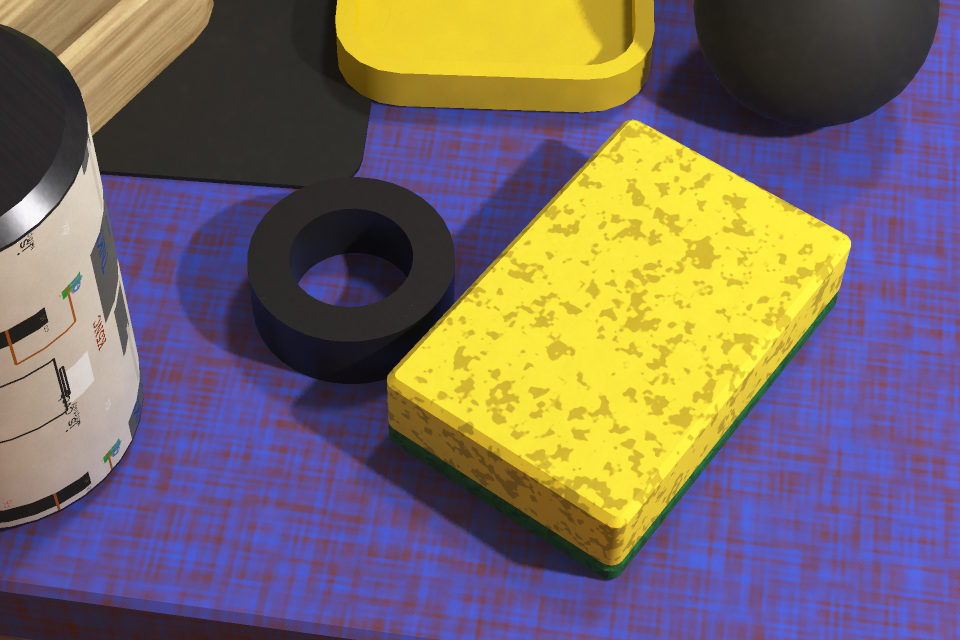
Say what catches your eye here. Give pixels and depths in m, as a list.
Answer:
- sponge (616, 345): 0.504 m

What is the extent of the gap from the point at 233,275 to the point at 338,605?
4.08 inches

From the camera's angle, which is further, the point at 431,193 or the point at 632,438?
the point at 431,193

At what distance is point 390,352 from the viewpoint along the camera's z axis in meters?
0.522

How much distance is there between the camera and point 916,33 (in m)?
0.543

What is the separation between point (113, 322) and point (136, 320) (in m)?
0.062

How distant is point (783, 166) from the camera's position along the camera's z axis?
22.61 inches

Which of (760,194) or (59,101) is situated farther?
(760,194)

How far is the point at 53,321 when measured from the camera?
44.9 centimetres

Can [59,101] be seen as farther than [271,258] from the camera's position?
No

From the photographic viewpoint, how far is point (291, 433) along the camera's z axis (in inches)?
20.48

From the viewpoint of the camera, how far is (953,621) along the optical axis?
1.614 feet

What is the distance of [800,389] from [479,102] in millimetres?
126

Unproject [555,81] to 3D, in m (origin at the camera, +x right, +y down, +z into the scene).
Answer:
(0.021, -0.067, 0.573)

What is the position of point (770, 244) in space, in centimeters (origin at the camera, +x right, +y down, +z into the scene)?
(7.4, -1.9, 52.3)

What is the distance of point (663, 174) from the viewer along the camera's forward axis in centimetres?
53.6

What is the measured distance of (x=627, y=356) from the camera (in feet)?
1.646

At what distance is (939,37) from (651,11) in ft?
0.289
